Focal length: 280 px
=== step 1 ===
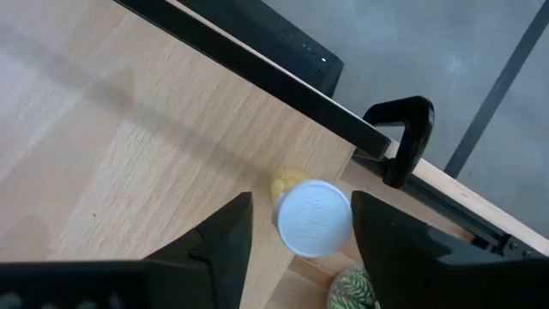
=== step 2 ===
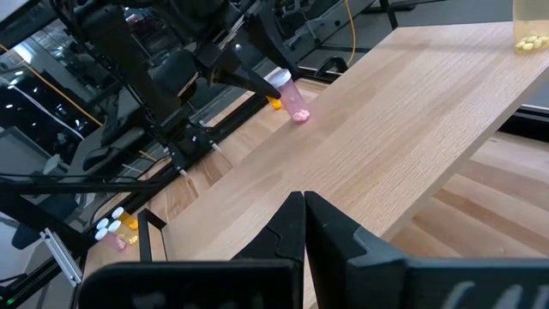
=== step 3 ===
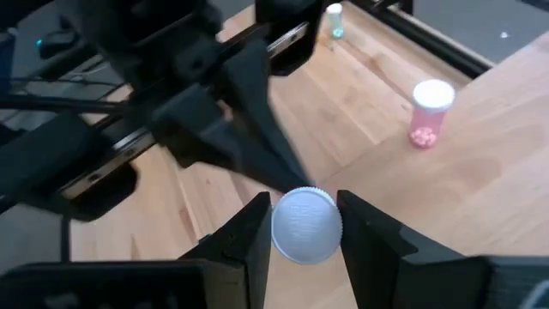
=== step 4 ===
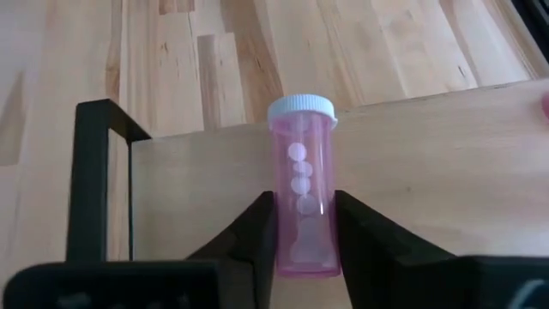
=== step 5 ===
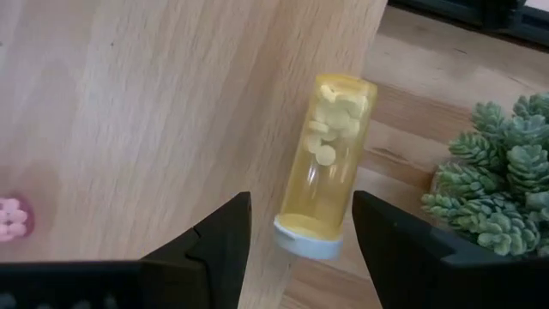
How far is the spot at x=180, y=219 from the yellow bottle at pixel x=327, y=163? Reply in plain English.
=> Approximately 7.7 cm.
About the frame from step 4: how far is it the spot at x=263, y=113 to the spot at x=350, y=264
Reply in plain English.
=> About 23.0 cm apart.
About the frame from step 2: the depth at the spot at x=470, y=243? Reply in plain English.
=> The camera is 28.9 cm from the spot at x=470, y=243.
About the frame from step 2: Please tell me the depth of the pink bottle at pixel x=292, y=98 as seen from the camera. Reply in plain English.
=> The camera is 30.7 cm from the pink bottle at pixel x=292, y=98.
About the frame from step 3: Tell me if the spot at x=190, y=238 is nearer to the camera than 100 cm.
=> Yes.
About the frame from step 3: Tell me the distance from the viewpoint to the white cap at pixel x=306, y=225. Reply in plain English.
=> 9.4 cm from the camera.
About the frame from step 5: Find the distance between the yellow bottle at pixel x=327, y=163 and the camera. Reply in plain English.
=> Maybe 10.1 cm.
